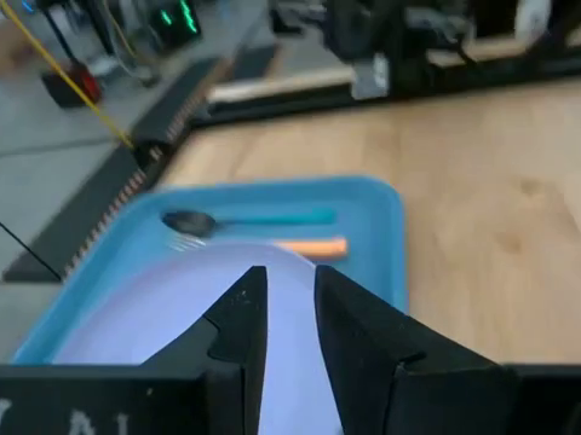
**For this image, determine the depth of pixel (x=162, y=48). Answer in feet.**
15.2

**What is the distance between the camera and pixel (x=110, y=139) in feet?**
10.0

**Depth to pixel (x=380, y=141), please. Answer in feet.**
1.7

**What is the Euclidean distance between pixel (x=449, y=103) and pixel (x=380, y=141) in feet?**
0.4

